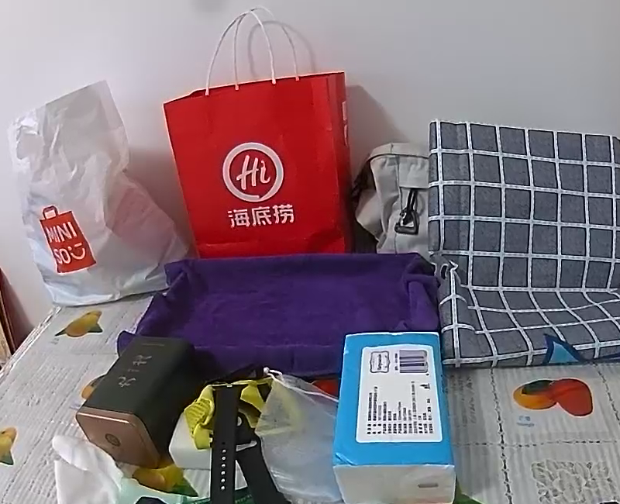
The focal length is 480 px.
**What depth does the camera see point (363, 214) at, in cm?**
67.9 cm

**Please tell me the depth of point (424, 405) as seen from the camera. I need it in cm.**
35.1 cm

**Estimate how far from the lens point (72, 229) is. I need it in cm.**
61.9 cm

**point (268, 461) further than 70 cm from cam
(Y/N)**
N

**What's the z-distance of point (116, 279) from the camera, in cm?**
67.3 cm

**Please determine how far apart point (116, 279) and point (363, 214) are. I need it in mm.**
372 mm

